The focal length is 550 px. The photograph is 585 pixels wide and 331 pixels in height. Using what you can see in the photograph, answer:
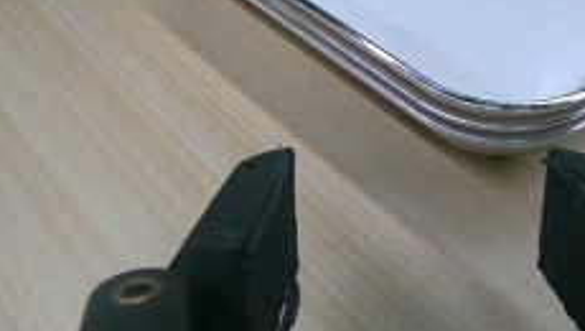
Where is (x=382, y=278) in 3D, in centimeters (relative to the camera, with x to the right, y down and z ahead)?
(2.1, 2.6, 12.6)

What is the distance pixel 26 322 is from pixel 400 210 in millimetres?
92

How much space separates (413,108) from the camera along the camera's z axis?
0.410 ft

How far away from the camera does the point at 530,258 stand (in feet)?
0.396

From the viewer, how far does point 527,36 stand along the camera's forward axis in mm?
144

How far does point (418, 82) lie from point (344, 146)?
1.41 inches

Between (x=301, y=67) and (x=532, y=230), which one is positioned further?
(x=301, y=67)

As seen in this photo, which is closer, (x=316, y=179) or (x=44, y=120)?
(x=316, y=179)

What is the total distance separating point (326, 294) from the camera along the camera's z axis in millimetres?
128

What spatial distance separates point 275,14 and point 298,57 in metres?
0.018

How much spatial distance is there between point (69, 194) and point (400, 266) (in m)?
0.090

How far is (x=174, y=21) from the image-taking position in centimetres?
18.1

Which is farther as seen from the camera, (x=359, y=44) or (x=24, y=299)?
(x=24, y=299)

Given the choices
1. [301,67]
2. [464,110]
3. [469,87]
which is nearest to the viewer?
[464,110]

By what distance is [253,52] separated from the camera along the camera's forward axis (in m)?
0.168

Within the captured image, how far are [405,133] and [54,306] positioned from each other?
0.314 ft

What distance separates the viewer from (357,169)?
0.464 ft

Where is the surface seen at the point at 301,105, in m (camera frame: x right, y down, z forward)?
(0.003, -0.017, 0.155)

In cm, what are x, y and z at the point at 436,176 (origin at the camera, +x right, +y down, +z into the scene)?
(3.6, 0.3, 13.6)

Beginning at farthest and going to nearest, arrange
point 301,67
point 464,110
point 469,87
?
point 301,67
point 469,87
point 464,110

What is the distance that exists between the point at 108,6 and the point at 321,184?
3.99 inches

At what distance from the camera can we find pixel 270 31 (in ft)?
0.560

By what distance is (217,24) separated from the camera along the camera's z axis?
17.7 centimetres
